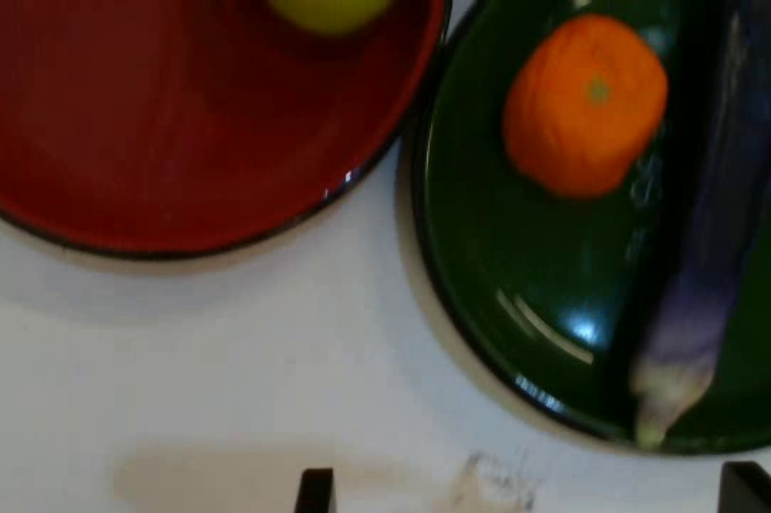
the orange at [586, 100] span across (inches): 2.3
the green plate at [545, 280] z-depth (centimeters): 37.9
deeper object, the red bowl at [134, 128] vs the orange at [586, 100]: red bowl
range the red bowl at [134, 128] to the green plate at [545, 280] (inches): 7.8
